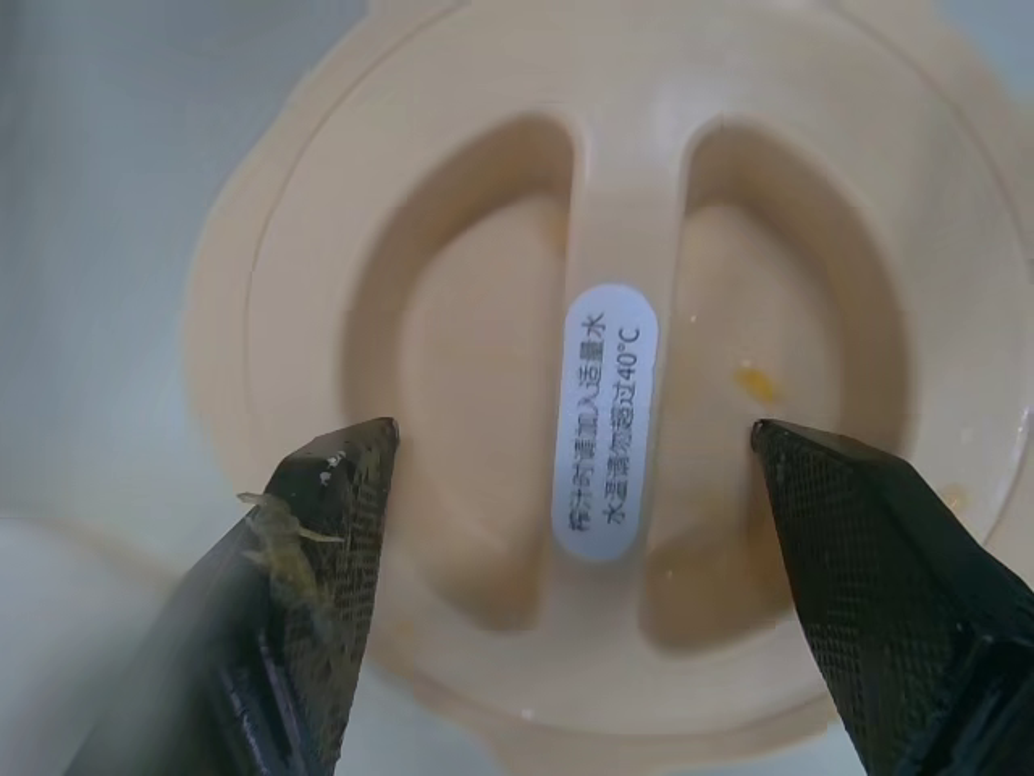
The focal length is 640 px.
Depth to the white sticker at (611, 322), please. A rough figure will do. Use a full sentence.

Seen from the camera, the white sticker at (611, 322) lies at a depth of 0.09 m.

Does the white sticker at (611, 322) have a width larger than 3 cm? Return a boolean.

false

